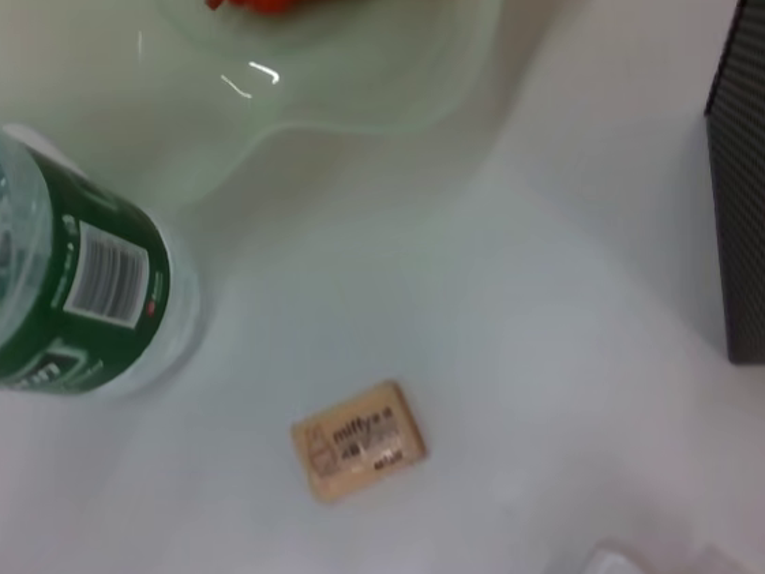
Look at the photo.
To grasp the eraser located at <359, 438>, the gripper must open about 0.02 m.
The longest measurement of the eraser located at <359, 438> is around 0.03 m.
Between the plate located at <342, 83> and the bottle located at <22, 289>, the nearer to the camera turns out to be the bottle.
